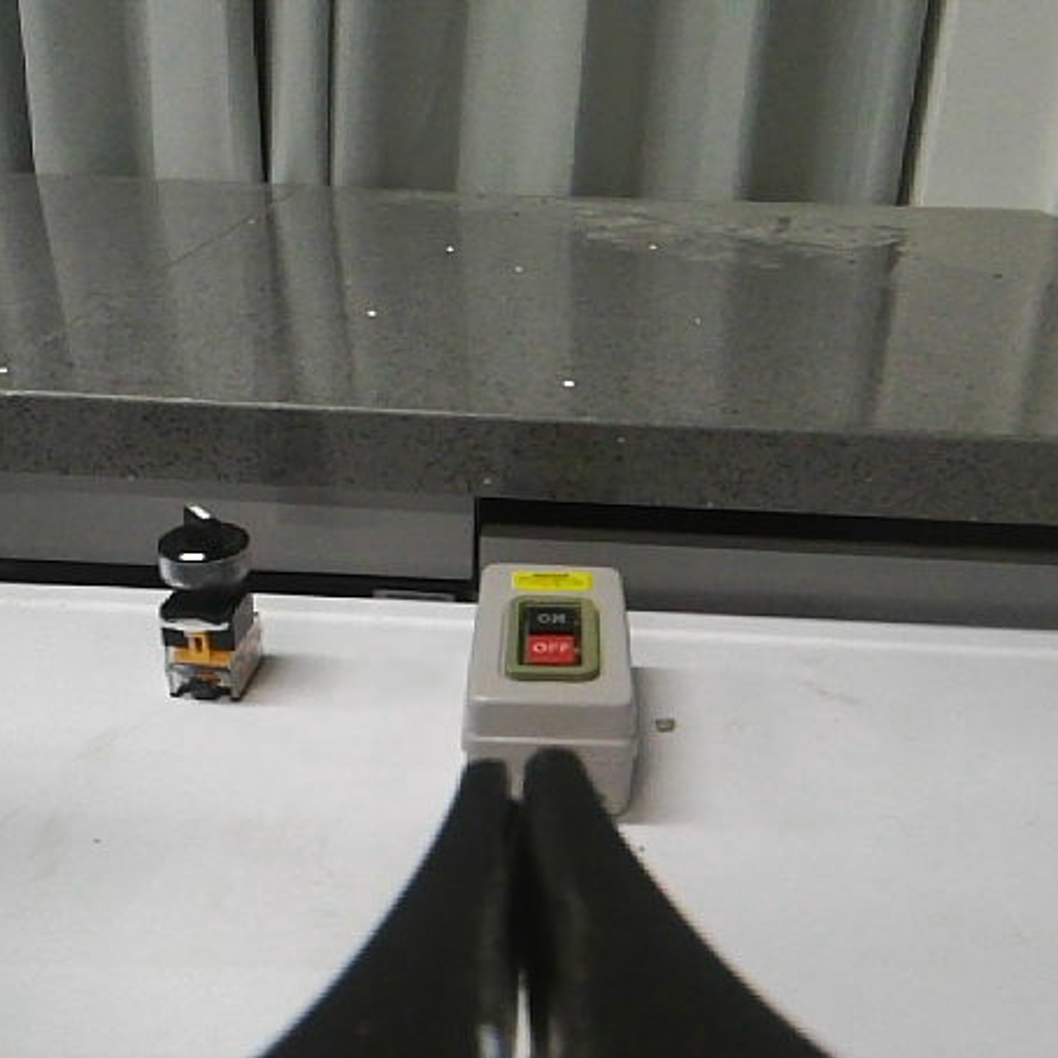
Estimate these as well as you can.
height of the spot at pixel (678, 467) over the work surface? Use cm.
7.7

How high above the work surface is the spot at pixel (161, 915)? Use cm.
0.0

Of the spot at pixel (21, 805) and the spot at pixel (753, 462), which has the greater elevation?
spot at pixel (753, 462)

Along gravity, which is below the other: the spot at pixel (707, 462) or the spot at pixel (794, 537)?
spot at pixel (794, 537)

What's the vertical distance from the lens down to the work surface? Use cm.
26.4

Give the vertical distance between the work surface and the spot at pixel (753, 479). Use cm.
7.3

